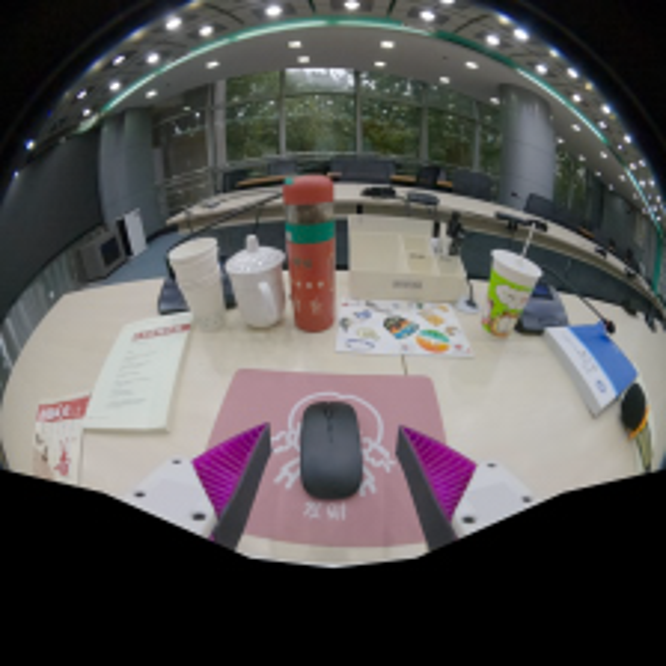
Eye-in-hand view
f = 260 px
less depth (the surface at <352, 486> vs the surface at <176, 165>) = surface at <352, 486>
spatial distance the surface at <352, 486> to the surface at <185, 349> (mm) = 321
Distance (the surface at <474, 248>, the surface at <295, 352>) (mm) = 2586
